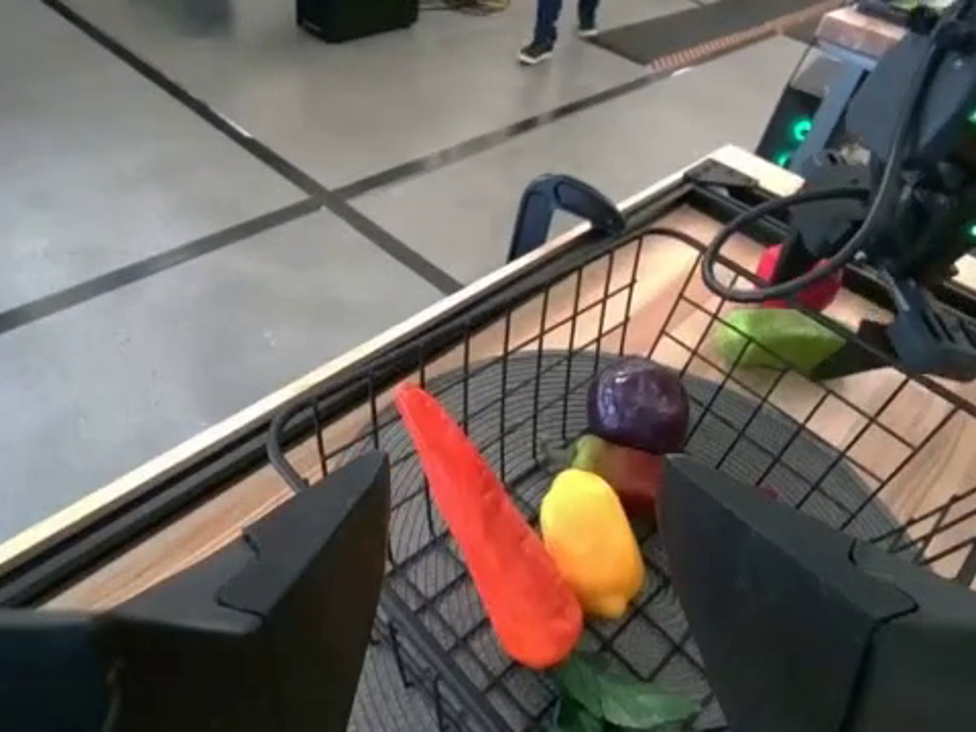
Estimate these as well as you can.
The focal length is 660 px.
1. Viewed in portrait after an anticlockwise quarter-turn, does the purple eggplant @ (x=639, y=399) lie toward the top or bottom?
Top.
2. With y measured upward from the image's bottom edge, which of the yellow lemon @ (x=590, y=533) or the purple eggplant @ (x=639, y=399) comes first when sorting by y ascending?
The yellow lemon.
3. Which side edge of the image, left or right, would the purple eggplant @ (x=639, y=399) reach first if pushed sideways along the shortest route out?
Right.
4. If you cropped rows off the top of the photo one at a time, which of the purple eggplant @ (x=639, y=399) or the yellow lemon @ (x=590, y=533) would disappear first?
The purple eggplant.
